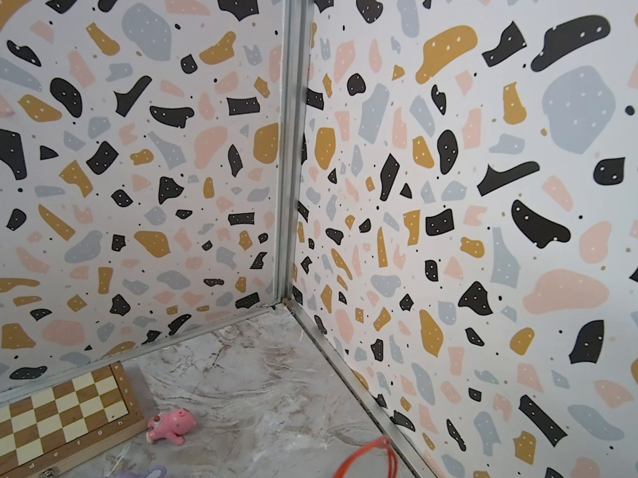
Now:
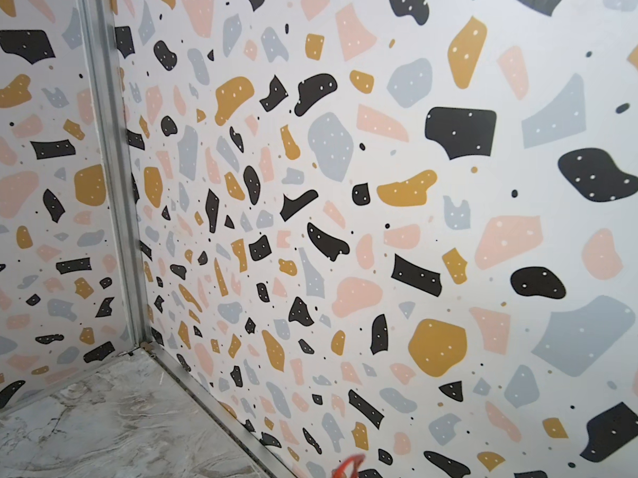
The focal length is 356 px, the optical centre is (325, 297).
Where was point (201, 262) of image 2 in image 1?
[363, 229]
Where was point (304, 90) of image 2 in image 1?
[553, 39]
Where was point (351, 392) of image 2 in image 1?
[525, 398]
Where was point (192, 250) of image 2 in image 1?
[355, 216]
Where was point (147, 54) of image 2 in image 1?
[348, 6]
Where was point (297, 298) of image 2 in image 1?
[476, 283]
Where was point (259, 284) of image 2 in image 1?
[428, 261]
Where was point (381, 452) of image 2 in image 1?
[550, 472]
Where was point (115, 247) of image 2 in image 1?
[276, 205]
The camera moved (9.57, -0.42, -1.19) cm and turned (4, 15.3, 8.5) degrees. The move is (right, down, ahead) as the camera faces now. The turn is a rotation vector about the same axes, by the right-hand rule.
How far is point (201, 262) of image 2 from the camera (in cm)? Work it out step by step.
Same point in image 1: (363, 229)
Lens distortion: small
Without the rotation = (363, 229) rotated by (-4, -15.3, -8.5) degrees = (259, 256)
Disparity in x = 259 - 201 = 58 px
Pixels from centre = 259 - 325 = -66 px
Depth = (focal length * move right - pixels from centre * move ahead) / disparity = (356 * 9.57 - (-66) * (-1.19)) / 58 = (3406.92 - 78.54) / 58 = 3328.38 / 58 = 57.4 cm
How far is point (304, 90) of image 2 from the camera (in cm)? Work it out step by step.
Same point in image 1: (553, 39)
Lens distortion: small, but non-square pixels can throw off triangulation
Depth ≈ 36.0 cm
